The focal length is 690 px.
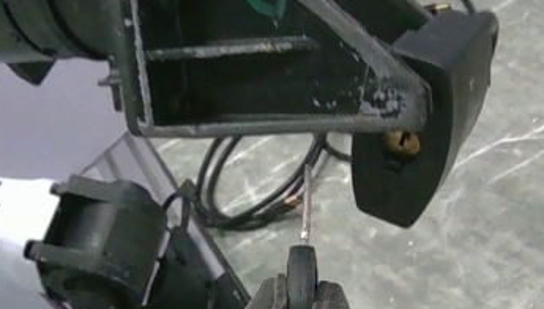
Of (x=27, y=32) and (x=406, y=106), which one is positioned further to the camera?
(x=27, y=32)

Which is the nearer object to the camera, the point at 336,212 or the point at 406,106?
the point at 406,106

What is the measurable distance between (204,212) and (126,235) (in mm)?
170

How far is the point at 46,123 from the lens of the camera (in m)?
0.741

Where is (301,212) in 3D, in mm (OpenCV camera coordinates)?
(25, 48, 558)

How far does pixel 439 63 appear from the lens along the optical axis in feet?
0.602

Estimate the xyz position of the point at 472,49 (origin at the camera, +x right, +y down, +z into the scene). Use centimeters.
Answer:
(5.9, -3.1, 20.0)

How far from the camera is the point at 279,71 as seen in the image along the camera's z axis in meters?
0.197

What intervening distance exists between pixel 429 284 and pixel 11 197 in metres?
0.279

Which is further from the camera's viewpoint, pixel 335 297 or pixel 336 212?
pixel 336 212

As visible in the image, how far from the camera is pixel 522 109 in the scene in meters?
0.494

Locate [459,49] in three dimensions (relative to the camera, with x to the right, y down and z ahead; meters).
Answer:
(0.053, -0.029, 0.193)

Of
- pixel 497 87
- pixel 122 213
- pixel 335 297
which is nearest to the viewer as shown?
pixel 335 297

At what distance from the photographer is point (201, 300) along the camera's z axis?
521 millimetres

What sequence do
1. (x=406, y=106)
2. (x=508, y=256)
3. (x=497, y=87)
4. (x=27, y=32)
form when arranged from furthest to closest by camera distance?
(x=497, y=87), (x=508, y=256), (x=27, y=32), (x=406, y=106)

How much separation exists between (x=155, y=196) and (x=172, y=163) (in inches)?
1.65

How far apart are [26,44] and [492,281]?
304 mm

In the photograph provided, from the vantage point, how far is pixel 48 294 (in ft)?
1.492

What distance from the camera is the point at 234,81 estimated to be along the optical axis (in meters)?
0.204

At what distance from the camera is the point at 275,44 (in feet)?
0.633

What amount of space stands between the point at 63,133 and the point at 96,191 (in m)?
0.312

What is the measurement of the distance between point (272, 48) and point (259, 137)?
46.0 centimetres

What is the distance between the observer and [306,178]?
0.571m
